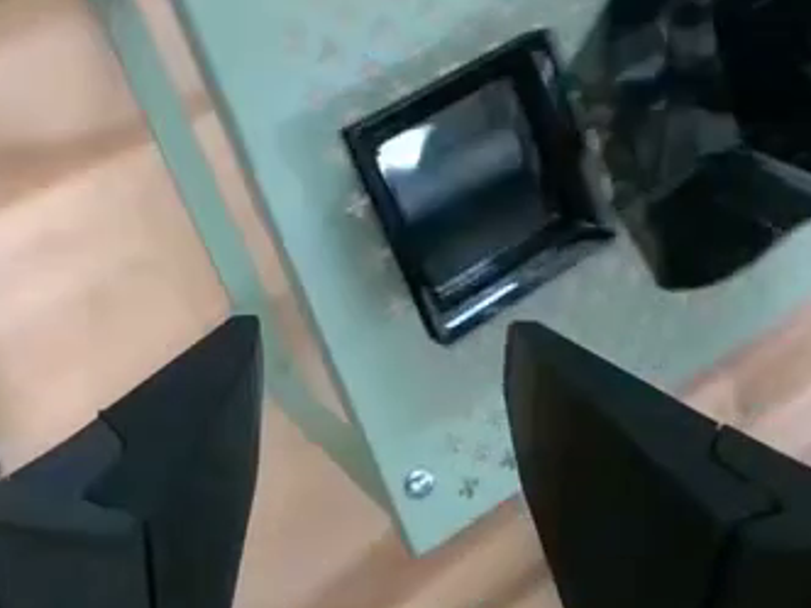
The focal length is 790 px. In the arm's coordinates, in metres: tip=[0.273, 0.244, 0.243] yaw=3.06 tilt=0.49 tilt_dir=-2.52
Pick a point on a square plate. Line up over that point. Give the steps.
Square plate: pixel (472, 179)
Spot straight below the gripper: (140, 250)
Gap right in the picture ≈ 0.068 m
Gap up in the picture ≈ 0.027 m
Picture right, in the arm's axes = (cos(yaw), sin(yaw)) = (cos(3.06), sin(3.06)) = (-0.997, 0.082)
Picture up, in the arm's axes = (-sin(yaw), cos(yaw)) = (-0.082, -0.997)
Move = gap right × picture right + gap up × picture up = 0.068 × (-0.997, 0.082) + 0.027 × (-0.082, -0.997) = (-0.070, -0.021) m
New position = tip + move = (0.273, 0.244) + (-0.070, -0.021) = (0.203, 0.223) m
Distance to move = √((-0.070)² + (-0.021)²) = 0.073 m
Lined up to begin with (within 0.02 m)? 0.073 ≥ 0.02, so no
